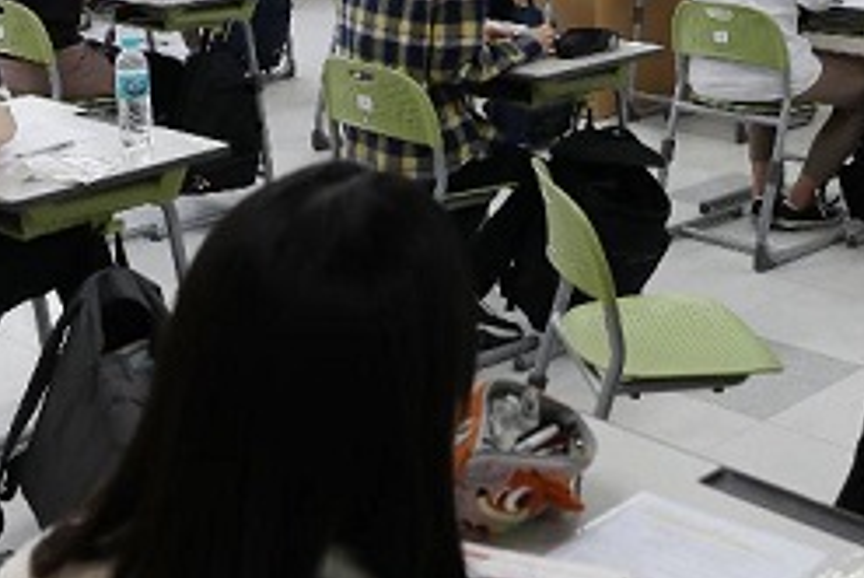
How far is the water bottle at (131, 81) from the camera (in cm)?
365.2
